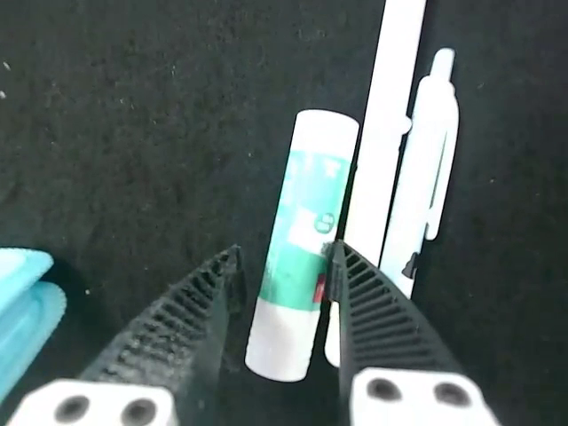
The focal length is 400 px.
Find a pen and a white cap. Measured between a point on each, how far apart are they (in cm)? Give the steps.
Pen: at (421, 191), depth ≈ 13.3 cm
White cap: at (282, 332), depth ≈ 12.9 cm
Gap across the image ≈ 6.4 cm
Depth gap = 13.3 − 12.9 = 0.4 cm
Total distance = √(gap across the image² + depth gap²) = √(6.4² + 0.4²) = 6.4 cm
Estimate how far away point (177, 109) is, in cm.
14.9
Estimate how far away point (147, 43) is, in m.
0.15
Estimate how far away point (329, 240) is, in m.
0.13
